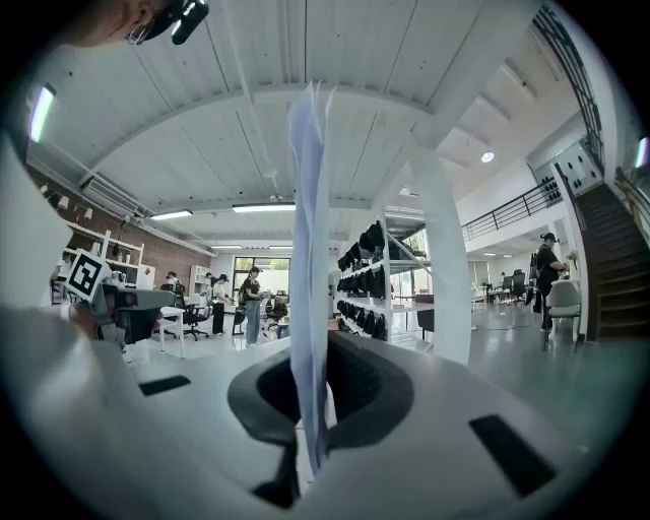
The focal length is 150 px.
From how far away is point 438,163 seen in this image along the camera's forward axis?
1.212m

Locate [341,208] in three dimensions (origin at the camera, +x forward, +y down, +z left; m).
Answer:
(2.770, -0.907, -0.336)

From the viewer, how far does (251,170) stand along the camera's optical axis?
1970 mm

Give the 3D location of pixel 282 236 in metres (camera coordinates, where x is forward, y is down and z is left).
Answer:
(4.465, -0.631, 1.225)

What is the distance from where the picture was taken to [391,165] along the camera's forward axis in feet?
6.075

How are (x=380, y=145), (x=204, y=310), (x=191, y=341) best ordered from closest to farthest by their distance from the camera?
(x=380, y=145) < (x=191, y=341) < (x=204, y=310)

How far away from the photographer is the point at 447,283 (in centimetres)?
101.9

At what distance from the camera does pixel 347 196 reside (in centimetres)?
273.2

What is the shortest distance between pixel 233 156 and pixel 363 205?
231.3 centimetres

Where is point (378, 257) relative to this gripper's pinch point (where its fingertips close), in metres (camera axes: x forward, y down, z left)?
(1.766, -0.049, -0.699)

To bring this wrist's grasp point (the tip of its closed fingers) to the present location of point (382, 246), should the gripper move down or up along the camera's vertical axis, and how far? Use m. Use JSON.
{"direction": "up", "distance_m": 0.146}

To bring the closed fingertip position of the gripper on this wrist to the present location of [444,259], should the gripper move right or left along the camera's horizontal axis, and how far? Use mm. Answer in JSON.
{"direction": "right", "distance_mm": 996}

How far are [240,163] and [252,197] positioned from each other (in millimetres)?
885

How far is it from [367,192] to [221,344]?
404.7 centimetres

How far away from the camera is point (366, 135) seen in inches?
57.57

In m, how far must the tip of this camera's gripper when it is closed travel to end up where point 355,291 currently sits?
1.895

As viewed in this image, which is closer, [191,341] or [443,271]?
[443,271]

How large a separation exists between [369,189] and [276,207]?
5.271 ft

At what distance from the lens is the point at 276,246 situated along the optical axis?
4.665 meters

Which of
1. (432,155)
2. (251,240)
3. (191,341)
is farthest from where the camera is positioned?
(251,240)

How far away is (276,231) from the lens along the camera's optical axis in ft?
14.354

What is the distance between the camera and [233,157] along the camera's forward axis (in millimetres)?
1695

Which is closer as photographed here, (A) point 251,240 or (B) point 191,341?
(B) point 191,341

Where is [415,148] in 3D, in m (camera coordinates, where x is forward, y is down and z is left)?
(1.297, -1.171, -0.994)

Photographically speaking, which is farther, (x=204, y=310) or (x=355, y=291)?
(x=204, y=310)

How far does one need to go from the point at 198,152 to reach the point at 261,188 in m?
1.142

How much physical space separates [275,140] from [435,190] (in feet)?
5.928
